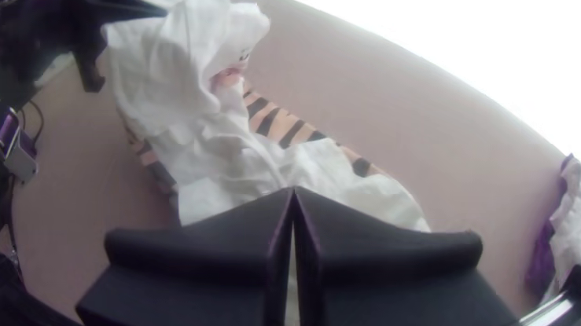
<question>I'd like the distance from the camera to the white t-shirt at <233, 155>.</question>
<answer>about 251 mm</answer>
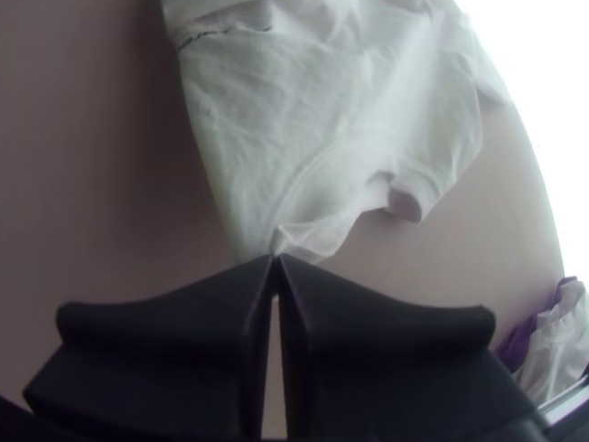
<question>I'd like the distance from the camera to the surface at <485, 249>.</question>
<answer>about 298 mm</answer>
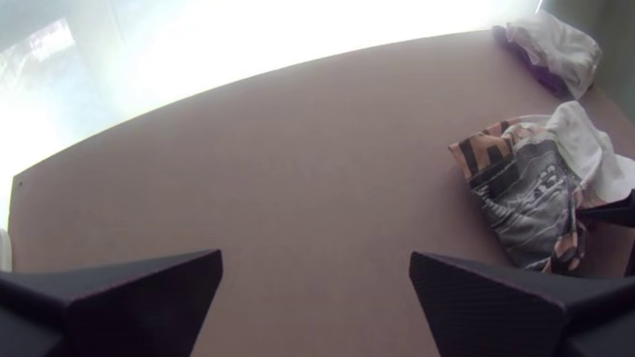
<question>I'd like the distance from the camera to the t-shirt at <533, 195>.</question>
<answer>about 298 mm</answer>
